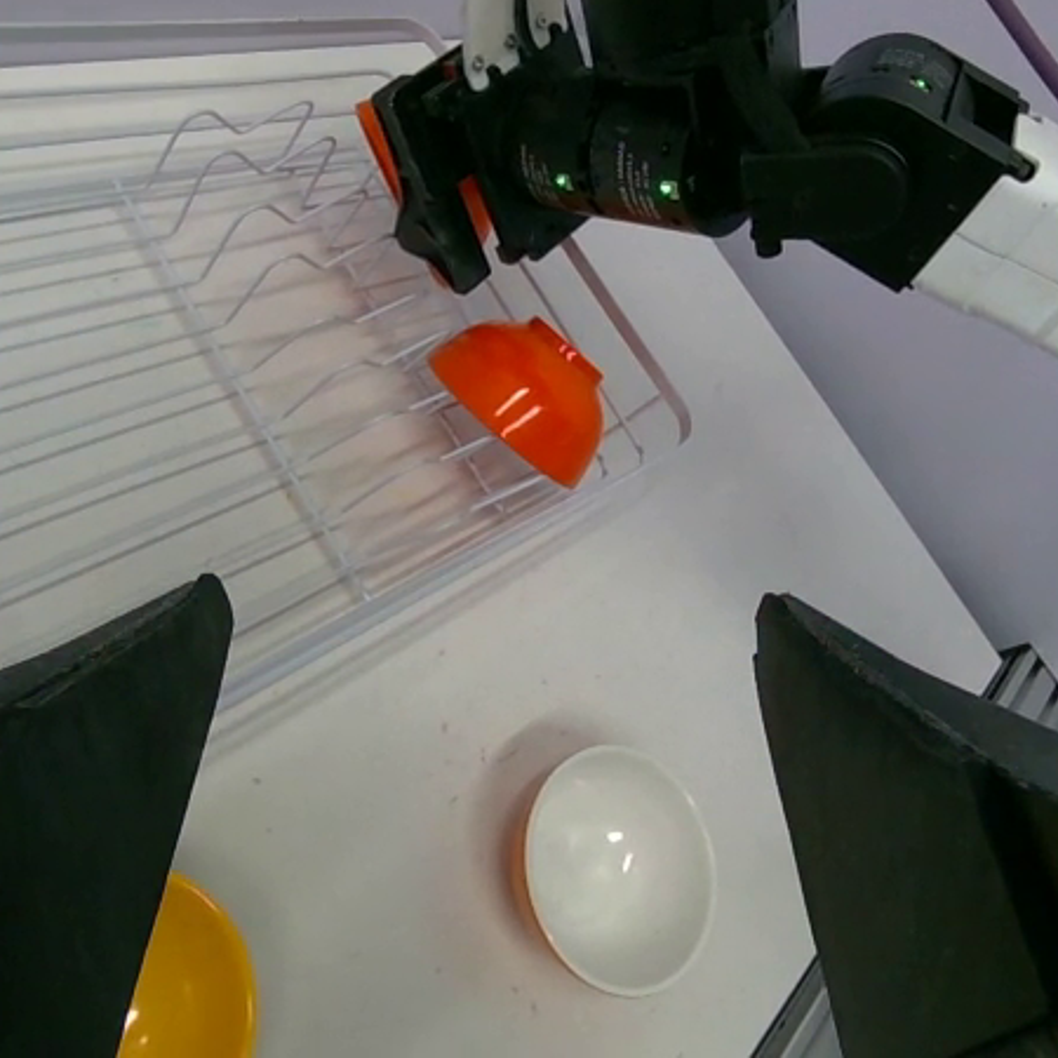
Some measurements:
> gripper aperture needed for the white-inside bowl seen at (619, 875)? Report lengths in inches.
I'd say 3.9 in.
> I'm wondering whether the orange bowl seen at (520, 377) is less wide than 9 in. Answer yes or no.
yes
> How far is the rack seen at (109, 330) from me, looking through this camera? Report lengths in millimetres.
About 487 mm from the camera.
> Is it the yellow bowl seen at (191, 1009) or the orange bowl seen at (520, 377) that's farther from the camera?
The orange bowl, it's more distant.
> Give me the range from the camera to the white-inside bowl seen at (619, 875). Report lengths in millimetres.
Looks like 505 mm.
